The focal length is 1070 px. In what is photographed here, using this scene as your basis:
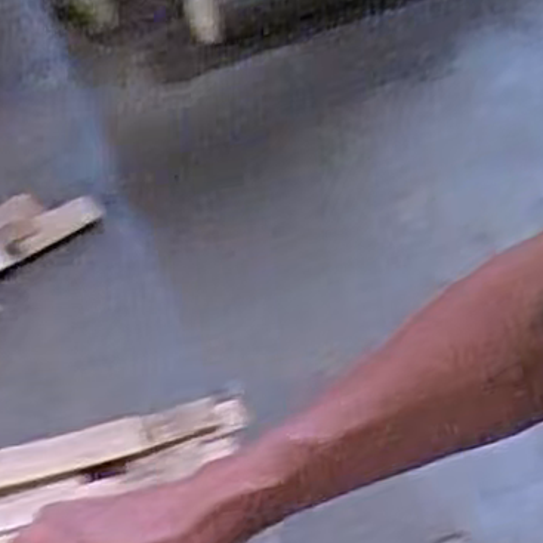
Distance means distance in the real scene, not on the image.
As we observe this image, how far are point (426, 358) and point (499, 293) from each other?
0.145 feet

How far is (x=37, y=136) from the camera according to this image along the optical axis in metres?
0.89

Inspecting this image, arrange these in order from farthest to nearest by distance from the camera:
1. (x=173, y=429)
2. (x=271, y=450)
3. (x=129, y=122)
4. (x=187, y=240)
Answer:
(x=129, y=122), (x=187, y=240), (x=173, y=429), (x=271, y=450)

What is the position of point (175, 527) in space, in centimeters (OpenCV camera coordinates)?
(-4.4, 11.5, 49.2)

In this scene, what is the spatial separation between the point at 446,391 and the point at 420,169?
37.3cm

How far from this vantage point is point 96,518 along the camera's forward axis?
510mm

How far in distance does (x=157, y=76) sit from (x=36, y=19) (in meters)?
0.12

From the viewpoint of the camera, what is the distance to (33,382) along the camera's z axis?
27.35 inches

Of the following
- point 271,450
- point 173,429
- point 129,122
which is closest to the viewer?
point 271,450

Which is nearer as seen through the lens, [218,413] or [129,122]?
[218,413]

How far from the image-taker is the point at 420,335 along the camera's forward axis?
0.51m

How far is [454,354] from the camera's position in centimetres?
49.9

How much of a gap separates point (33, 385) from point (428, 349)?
29.7cm

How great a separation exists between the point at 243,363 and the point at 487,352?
0.866 feet

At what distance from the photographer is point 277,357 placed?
735 millimetres

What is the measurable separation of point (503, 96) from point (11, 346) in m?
0.46

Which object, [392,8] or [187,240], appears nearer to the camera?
[187,240]

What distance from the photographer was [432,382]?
0.50m

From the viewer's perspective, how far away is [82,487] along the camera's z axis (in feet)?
2.00

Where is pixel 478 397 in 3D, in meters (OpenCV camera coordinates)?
(0.092, 0.056, 0.496)

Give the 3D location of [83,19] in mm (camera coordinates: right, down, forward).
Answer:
(-164, -220, 919)

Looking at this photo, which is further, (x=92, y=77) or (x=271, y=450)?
(x=92, y=77)

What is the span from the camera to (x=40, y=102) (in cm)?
90.0
